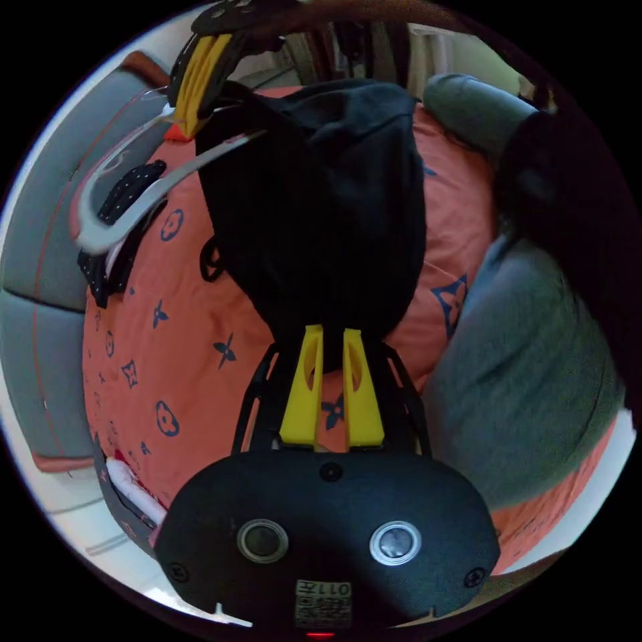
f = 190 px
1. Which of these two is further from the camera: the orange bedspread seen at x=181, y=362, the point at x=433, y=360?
The orange bedspread seen at x=181, y=362.
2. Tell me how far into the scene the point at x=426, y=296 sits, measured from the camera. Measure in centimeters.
About 22.7 cm.
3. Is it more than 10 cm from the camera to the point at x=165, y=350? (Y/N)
Y.
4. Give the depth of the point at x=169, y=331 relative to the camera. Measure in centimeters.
About 28.6 cm.
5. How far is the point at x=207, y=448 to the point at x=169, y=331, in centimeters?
About 22.9 cm.
